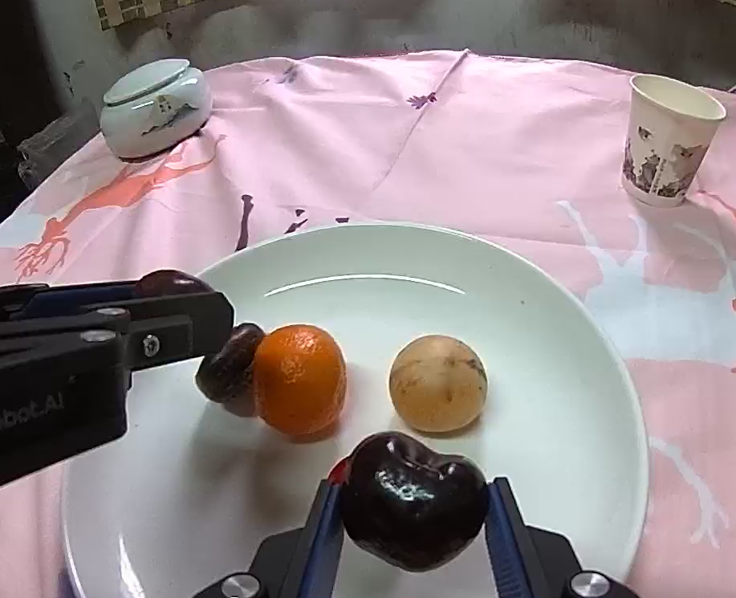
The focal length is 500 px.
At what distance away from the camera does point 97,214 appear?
43.4 cm

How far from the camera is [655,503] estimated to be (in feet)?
0.551

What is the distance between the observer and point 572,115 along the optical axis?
0.418 meters

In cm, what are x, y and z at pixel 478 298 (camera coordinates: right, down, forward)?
(5.6, -0.1, 24.8)

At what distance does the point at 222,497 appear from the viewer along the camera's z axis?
0.662 ft

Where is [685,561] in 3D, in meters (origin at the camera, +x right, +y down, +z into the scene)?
(0.126, 0.102, 0.146)

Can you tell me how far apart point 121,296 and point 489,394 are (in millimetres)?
159

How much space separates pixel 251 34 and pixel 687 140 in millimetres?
1108

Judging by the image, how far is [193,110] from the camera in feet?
1.658

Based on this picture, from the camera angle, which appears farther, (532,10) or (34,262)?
(532,10)

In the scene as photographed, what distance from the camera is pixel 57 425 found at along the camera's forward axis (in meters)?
0.067

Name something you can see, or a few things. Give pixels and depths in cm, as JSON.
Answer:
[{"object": "tan round fruit", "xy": [438, 383], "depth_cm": 19.2}]

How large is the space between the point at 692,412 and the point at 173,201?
16.28 inches

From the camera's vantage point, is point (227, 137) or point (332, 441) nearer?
point (332, 441)

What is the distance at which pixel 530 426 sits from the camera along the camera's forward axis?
0.200 m

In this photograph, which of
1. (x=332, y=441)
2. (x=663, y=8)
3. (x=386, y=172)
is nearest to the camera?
(x=332, y=441)

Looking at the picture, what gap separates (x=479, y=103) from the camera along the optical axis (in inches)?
17.63

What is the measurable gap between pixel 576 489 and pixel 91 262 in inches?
15.36
